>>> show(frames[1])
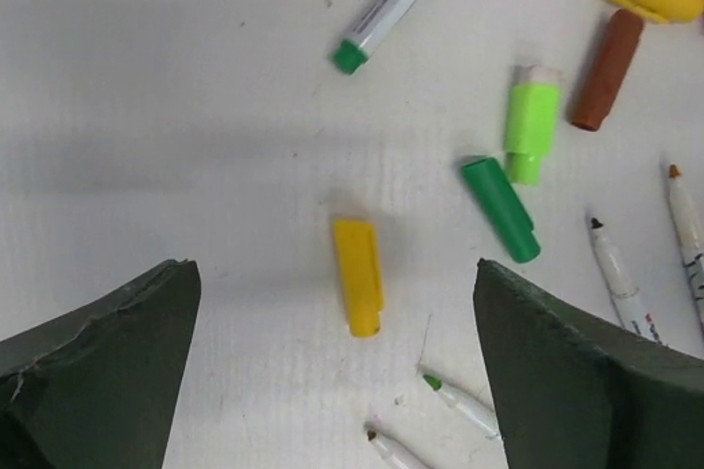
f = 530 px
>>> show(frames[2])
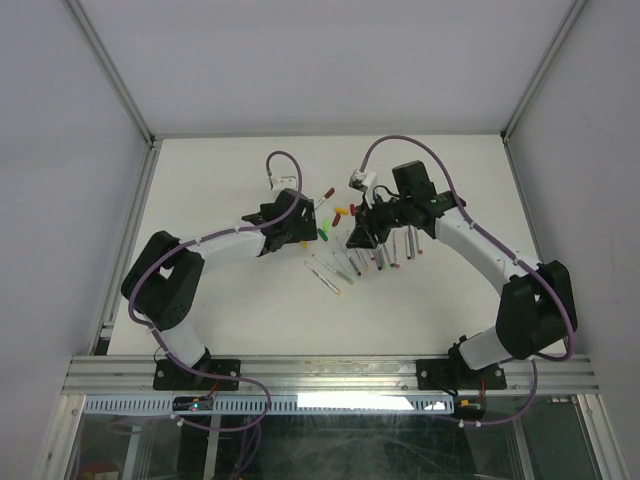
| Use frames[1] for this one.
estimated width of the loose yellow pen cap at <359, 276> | 0.6 inches |
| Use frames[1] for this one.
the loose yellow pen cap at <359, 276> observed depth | 7.2 inches |
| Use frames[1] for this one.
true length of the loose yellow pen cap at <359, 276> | 1.7 inches |
